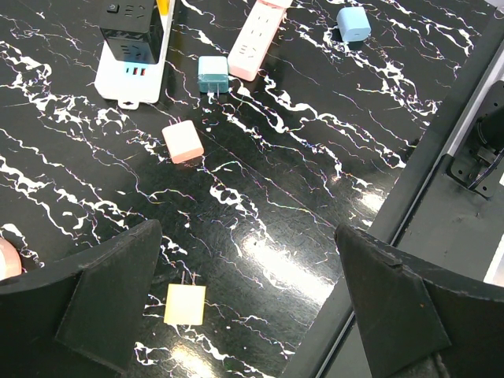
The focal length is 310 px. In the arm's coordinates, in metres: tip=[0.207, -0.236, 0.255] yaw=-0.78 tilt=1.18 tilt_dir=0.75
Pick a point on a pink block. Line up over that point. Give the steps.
Pink block: pixel (183, 141)
Spot straight below the gripper: (233, 267)
Error right in the image ≈ -0.069 m
Error up in the image ≈ 0.154 m
Image right, in the arm's axes = (cos(yaw), sin(yaw)) = (cos(-0.78), sin(-0.78)) = (0.711, -0.703)
Image up, in the arm's axes = (-sin(yaw), cos(yaw)) = (0.703, 0.711)
Move = error right · image right + error up · image up = -0.069 · (0.711, -0.703) + 0.154 · (0.703, 0.711) = (0.059, 0.158) m
Goal = tip + move = (0.207, -0.236) + (0.059, 0.158) = (0.266, -0.078) m
Length of the move = √(0.059² + 0.158²) = 0.169 m
Lined up before moving (within 0.02 m)? 0.169 ≥ 0.02, so no
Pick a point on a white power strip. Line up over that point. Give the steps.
White power strip: pixel (130, 83)
Spot straight below the gripper: (233, 267)
Error right in the image ≈ -0.144 m
Error up in the image ≈ 0.232 m
Image right, in the arm's axes = (cos(yaw), sin(yaw)) = (cos(-0.78), sin(-0.78)) = (0.711, -0.703)
Image up, in the arm's axes = (-sin(yaw), cos(yaw)) = (0.703, 0.711)
Move = error right · image right + error up · image up = -0.144 · (0.711, -0.703) + 0.232 · (0.703, 0.711) = (0.061, 0.266) m
Goal = tip + move = (0.207, -0.236) + (0.061, 0.266) = (0.268, 0.030) m
Length of the move = √(0.061² + 0.266²) = 0.273 m
Lined up before moving (within 0.02 m)? 0.273 ≥ 0.02, so no
